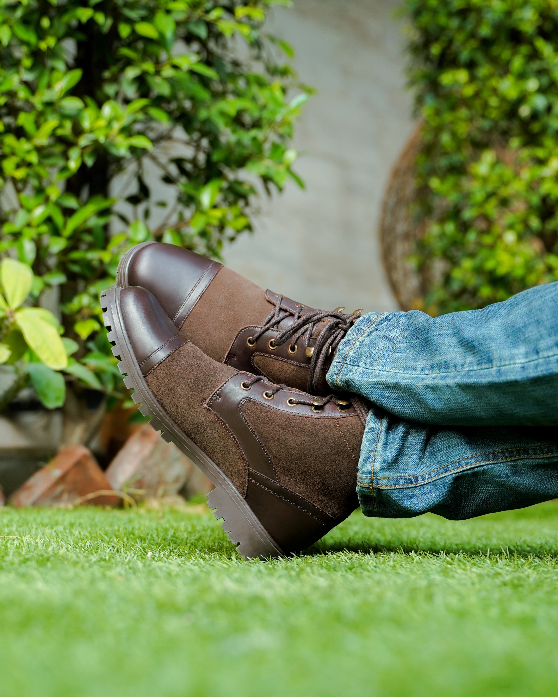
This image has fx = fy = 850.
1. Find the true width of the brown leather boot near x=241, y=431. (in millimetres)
102 millimetres
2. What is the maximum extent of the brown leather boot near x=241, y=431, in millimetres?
288 millimetres
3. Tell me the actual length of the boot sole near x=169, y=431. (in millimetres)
274 millimetres
